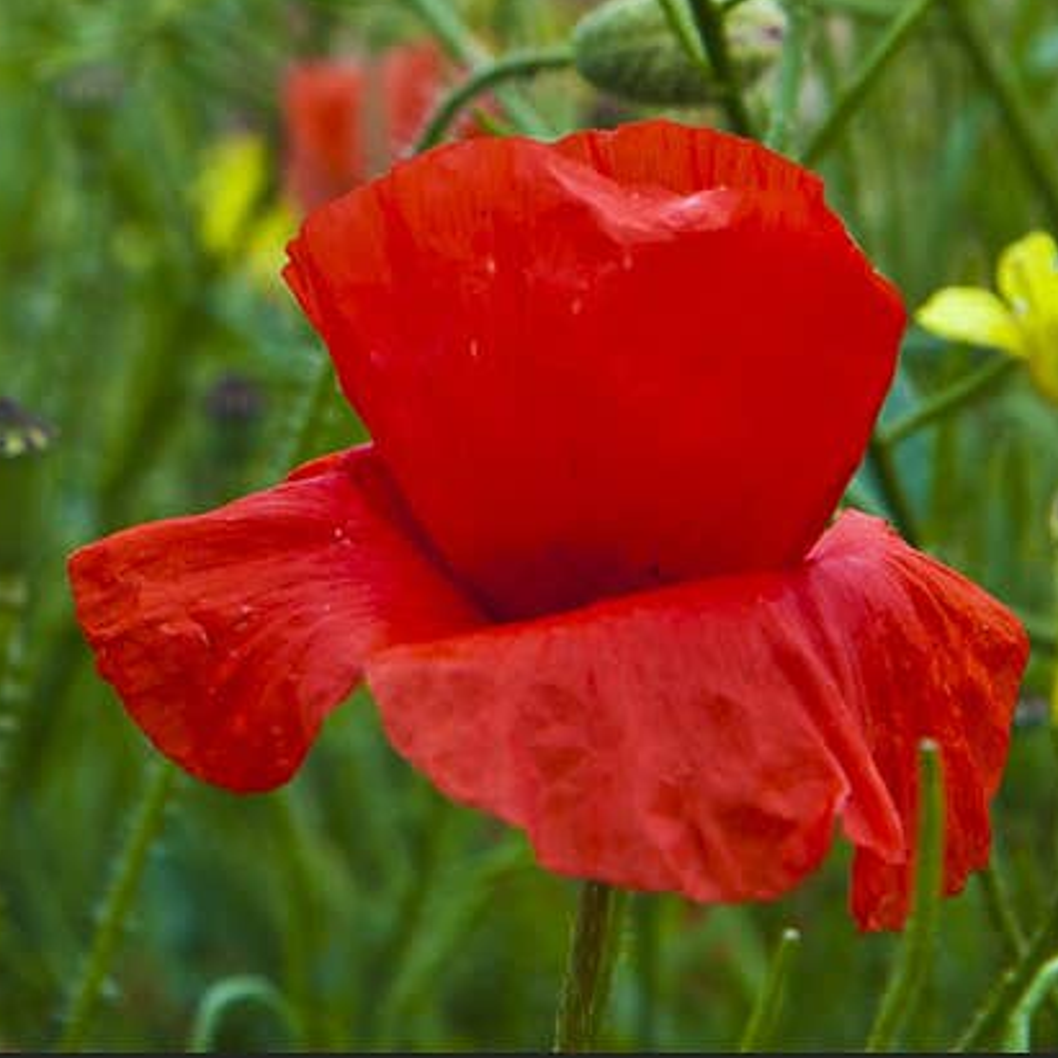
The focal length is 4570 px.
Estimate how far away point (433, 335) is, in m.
0.351
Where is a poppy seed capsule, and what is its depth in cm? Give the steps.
Pixel: (662, 55)
Edge pixels: (567, 52), (783, 42)
Span in pixels = √((783 − 567)² + (52 − 42)²) = 216 px
Real span ≈ 2.0 cm
Depth = focal length × real span / span in pixels = 4570 × 2.0 / 216 = 42.3 cm
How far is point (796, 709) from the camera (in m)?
0.340
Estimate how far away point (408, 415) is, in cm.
35.2
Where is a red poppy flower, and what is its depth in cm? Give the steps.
Pixel: (588, 534)
Edge pixels: (111, 534), (1010, 701)
Span in pixels = √((1010 − 111)² + (701 − 534)²) = 914 px
Real span ≈ 7.0 cm
Depth = focal length × real span / span in pixels = 4570 × 7.0 / 914 = 35.0 cm
